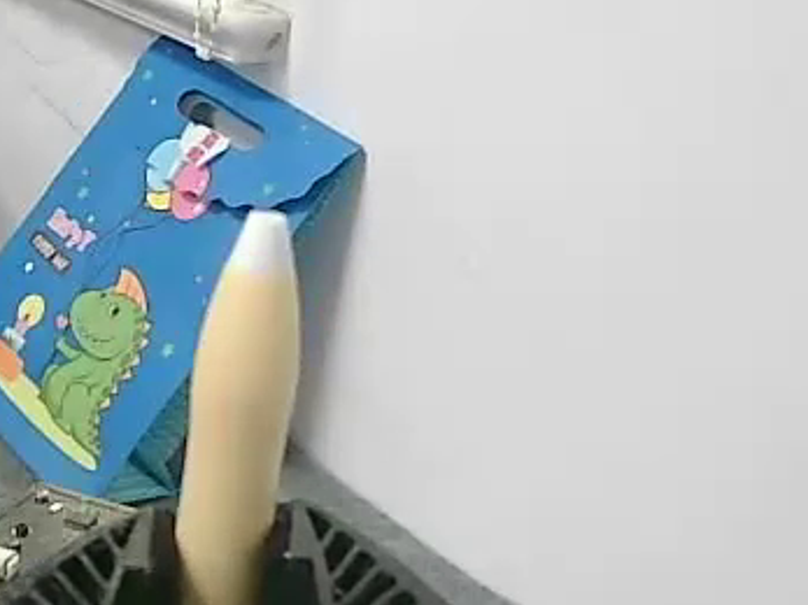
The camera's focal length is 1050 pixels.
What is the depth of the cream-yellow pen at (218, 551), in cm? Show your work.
Real size ≈ 1.0 cm
Edge pixels: (174, 545), (262, 557)
Size in pixels = √((262 − 174)² + (557 − 545)²) = 89 px
Distance from the camera = focal length × real size ÷ size in pixels = 1050 × 1.0 ÷ 89 = 11.8 cm
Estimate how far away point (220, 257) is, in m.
0.61
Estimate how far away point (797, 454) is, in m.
0.45
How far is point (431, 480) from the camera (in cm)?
61.4
